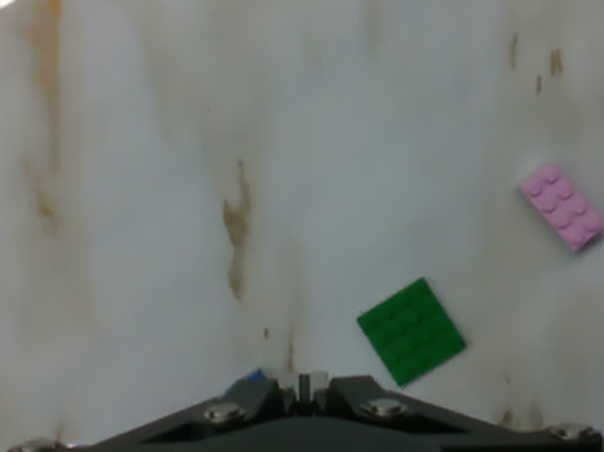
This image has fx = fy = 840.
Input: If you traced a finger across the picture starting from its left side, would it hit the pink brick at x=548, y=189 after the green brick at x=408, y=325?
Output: Yes.
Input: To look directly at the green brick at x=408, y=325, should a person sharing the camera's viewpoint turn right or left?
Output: Right.
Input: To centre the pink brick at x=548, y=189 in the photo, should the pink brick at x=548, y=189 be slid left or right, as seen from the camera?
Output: Left.
